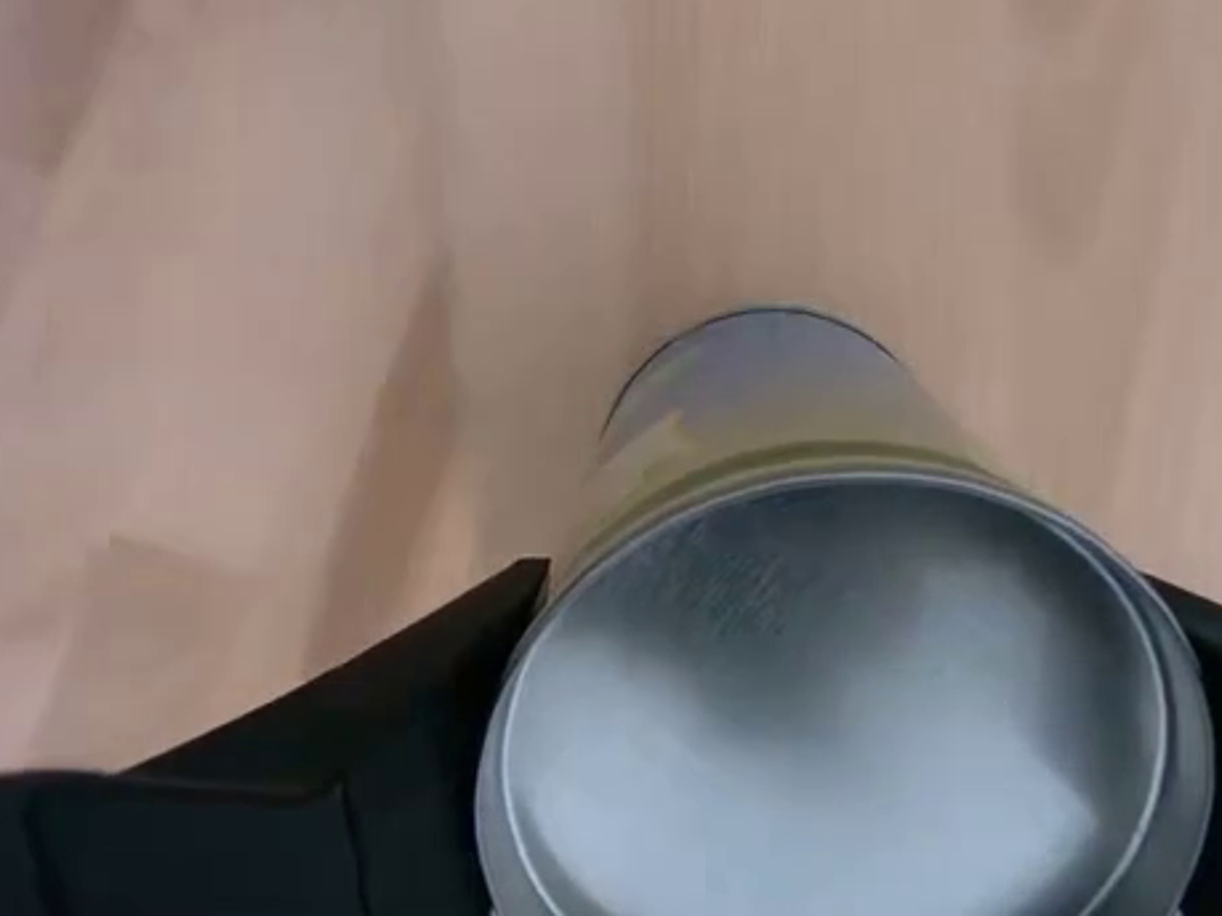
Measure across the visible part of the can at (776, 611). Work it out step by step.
Physical size ≈ 6.2 cm
Endpoints: (540, 613), (1163, 610)
Size in pixels = √((1163 − 540)² + (613 − 610)²) = 623 px
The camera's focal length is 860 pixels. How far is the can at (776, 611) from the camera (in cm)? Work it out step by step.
Depth = focal length × physical size ÷ size in pixels = 860 × 6.2 ÷ 623 = 8.6 cm
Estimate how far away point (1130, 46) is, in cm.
18.9
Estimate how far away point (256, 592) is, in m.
0.294
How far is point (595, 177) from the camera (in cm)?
16.6
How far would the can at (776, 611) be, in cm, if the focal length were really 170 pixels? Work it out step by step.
Depth = focal length × physical size ÷ size in pixels = 170 × 6.2 ÷ 623 = 1.7 cm
